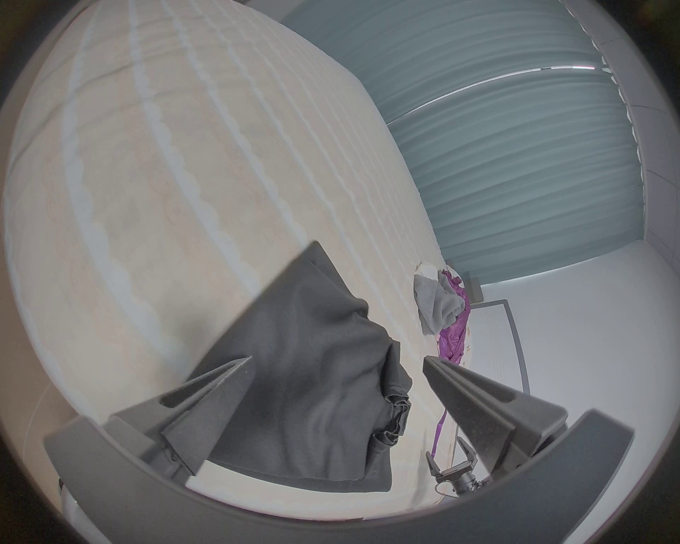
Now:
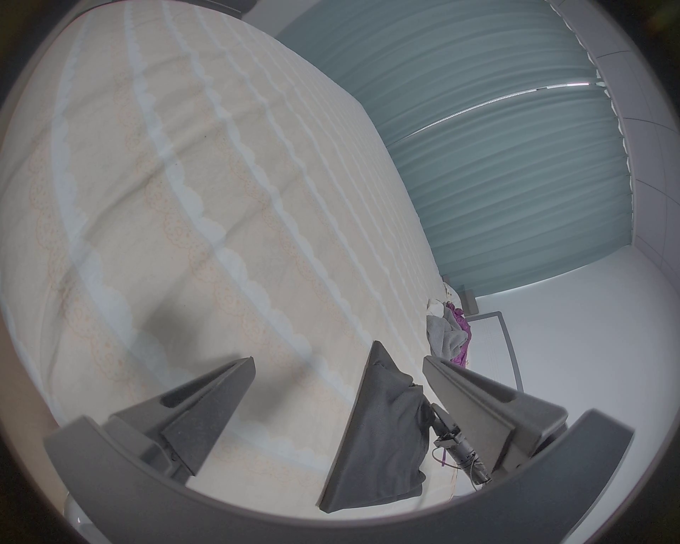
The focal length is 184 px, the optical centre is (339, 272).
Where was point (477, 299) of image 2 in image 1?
[482, 286]
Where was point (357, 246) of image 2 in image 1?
[306, 150]
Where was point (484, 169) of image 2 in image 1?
[489, 147]
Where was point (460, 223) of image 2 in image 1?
[465, 203]
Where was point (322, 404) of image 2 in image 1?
[191, 262]
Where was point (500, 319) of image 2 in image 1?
[506, 307]
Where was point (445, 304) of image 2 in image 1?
[441, 271]
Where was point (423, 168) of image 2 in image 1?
[425, 145]
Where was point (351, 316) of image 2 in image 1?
[275, 196]
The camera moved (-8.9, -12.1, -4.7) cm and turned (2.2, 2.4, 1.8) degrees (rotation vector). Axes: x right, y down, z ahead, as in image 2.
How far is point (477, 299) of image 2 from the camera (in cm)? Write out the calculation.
Same point in image 1: (482, 286)
Lens distortion: too large to triangulate
Depth by eye ≈ 162.7 cm
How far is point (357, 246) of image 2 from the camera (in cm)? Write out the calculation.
Same point in image 1: (306, 150)
Lens distortion: too large to triangulate
Depth by eye ≈ 28.0 cm
